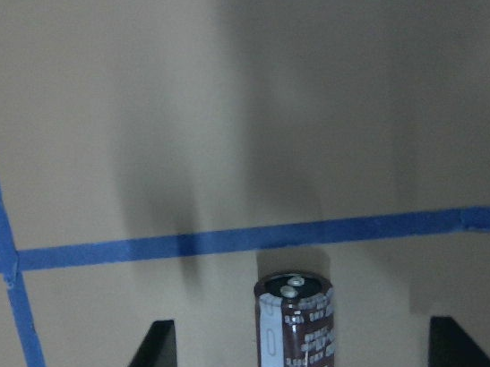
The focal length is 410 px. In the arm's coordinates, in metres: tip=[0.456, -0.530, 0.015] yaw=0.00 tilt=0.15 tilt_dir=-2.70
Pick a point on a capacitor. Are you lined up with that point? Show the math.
Capacitor: pixel (295, 306)
Spot straight below the gripper: (298, 327)
Offset right in the picture ≈ 0.000 m
Offset up in the picture ≈ 0.016 m
Picture right, in the arm's axes = (cos(yaw), sin(yaw)) = (cos(0.00), sin(0.00)) = (1.000, 0.000)
Picture up, in the arm's axes = (-sin(yaw), cos(yaw)) = (0.000, 1.000)
Move = offset right × picture right + offset up × picture up = 0.000 × (1.000, 0.000) + 0.016 × (0.000, 1.000) = (0.000, 0.016) m
Target = tip + move = (0.456, -0.530) + (0.000, 0.016) = (0.456, -0.514) m
Length of the move = √(0.000² + 0.016²) = 0.016 m
Lined up (within 0.02 m)? 0.016 < 0.02, so yes
